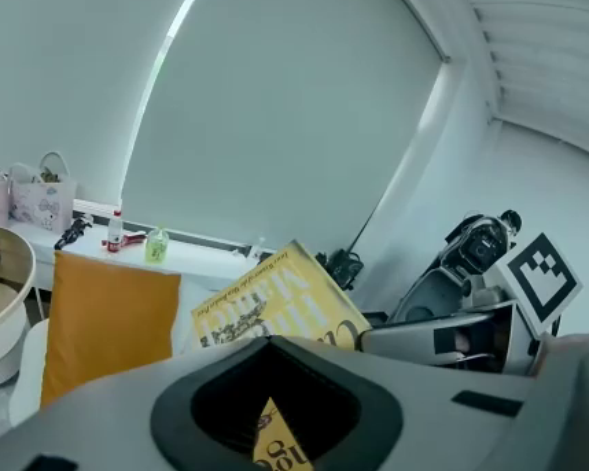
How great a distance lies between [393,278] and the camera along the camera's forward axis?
2012mm

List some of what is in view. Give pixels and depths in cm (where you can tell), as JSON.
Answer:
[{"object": "book", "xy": [287, 462]}, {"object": "cover", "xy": [275, 311], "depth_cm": 21.0}]

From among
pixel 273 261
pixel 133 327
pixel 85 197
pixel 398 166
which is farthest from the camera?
pixel 398 166

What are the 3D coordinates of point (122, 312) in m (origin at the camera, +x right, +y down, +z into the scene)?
(-0.452, 0.207, 0.420)

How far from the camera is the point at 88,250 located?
2.120 feet

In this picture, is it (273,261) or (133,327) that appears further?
(133,327)

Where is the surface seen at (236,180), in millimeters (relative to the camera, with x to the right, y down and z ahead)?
(-307, -300, 1068)

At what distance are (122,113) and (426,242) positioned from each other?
252.2 cm

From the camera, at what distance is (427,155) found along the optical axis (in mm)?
1453

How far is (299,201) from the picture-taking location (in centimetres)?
133.8

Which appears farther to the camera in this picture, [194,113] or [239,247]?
[239,247]

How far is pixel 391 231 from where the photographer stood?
63.65 inches

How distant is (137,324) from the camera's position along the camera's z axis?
43.9 centimetres

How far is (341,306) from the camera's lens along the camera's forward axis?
19.4 cm

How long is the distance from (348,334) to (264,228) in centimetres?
116.6

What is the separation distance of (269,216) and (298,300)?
1.102 meters

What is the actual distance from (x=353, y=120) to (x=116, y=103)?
51.36 inches

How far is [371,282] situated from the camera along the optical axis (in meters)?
1.835
